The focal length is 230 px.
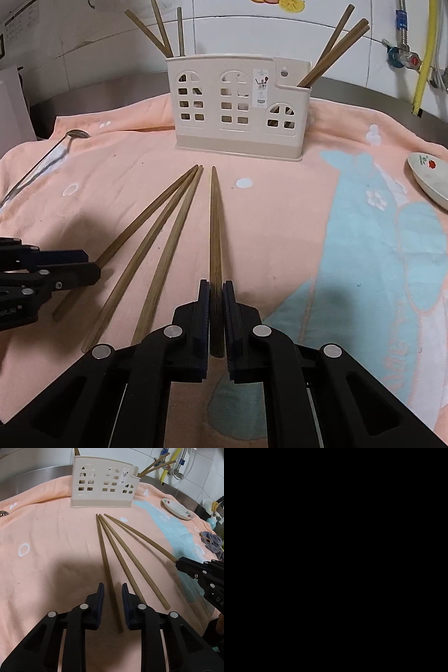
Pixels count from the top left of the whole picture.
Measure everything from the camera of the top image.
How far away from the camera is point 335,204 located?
234 mm

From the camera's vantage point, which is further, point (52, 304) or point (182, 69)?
point (182, 69)

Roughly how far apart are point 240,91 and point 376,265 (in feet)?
0.804

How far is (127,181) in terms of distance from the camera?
266mm

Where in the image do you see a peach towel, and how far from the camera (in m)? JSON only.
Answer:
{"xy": [288, 237], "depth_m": 0.198}

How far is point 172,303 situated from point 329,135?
387 millimetres

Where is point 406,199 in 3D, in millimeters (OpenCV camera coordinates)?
(261, -37, 249)

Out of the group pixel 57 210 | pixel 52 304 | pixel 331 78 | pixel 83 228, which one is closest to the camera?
pixel 52 304

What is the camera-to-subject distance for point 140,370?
0.053 meters

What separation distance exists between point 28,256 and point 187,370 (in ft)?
0.504

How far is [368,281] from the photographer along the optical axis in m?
0.160

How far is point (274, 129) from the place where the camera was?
281mm

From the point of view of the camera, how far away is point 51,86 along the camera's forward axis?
38.4 centimetres

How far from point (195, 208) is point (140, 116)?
269 mm

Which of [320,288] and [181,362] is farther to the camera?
[320,288]

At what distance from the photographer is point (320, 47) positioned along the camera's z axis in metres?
0.293

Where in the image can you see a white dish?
(445, 189)

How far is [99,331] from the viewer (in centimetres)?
13.1

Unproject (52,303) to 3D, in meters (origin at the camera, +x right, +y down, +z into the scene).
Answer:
(-0.139, 0.065, 0.141)

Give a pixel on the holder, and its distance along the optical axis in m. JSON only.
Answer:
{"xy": [238, 106], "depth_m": 0.268}
